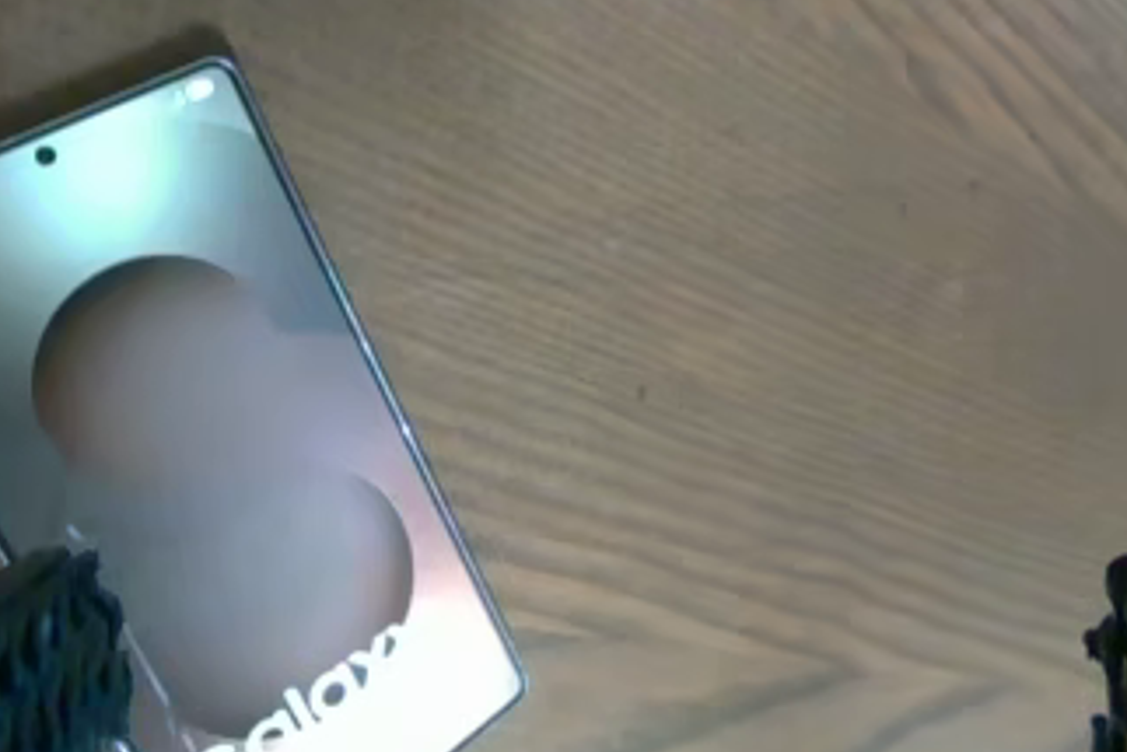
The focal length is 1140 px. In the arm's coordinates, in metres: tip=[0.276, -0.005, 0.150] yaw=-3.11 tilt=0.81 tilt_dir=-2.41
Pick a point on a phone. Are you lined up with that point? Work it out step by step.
Phone: pixel (85, 285)
Going straight down, the gripper lands at: (124, 414)
Gap right in the picture ≈ -0.007 m
Gap up in the picture ≈ 0.024 m
Picture right, in the arm's axes = (cos(yaw), sin(yaw)) = (cos(-3.11), sin(-3.11)) = (-1.000, -0.032)
Picture up, in the arm's axes = (-sin(yaw), cos(yaw)) = (0.032, -1.000)
Move = gap right · picture right + gap up · picture up = -0.007 · (-1.000, -0.032) + 0.024 · (0.032, -1.000) = (0.008, -0.024) m
New position = tip + move = (0.276, -0.005) + (0.008, -0.024) = (0.284, -0.029) m
Length of the move = √(0.008² + (-0.024)²) = 0.025 m
Lined up (within 0.02 m)? 0.025 ≥ 0.02, so no
